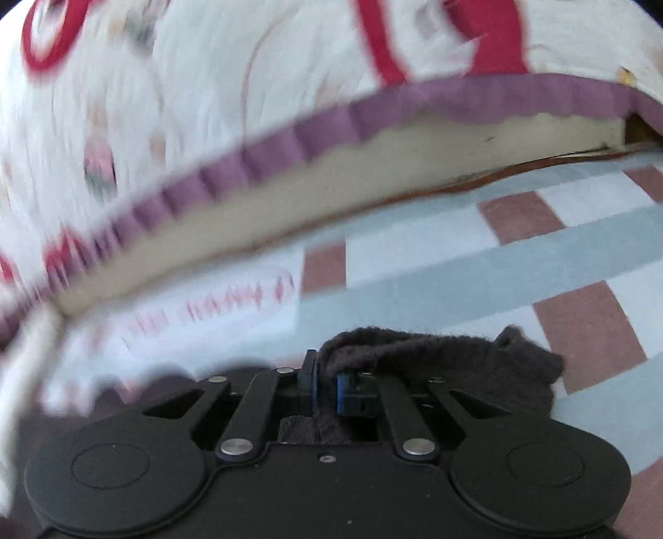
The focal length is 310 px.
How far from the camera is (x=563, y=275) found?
0.172m

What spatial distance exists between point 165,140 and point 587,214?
404 millimetres

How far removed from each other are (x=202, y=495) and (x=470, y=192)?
1.018 ft

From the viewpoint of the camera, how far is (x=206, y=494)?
0.042 meters

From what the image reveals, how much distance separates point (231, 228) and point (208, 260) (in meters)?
0.065

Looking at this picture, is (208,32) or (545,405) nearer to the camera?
(545,405)

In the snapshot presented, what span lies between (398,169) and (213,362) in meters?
0.278

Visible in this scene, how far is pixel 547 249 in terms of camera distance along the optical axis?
7.51 inches

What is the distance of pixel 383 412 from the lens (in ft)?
0.240

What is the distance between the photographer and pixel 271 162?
28.9cm

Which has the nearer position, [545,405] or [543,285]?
[545,405]

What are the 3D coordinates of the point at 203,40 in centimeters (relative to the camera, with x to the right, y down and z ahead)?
(-11.0, -21.8, 19.4)

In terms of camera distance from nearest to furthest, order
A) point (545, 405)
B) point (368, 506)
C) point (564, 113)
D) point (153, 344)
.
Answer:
point (368, 506) → point (545, 405) → point (564, 113) → point (153, 344)

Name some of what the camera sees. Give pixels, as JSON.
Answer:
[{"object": "sweater", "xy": [435, 353]}]

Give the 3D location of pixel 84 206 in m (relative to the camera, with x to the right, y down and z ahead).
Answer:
(-0.326, -0.105, 0.310)

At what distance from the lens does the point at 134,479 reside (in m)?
0.040

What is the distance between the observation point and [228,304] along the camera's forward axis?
35.7 cm

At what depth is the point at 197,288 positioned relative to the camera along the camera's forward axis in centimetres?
41.6
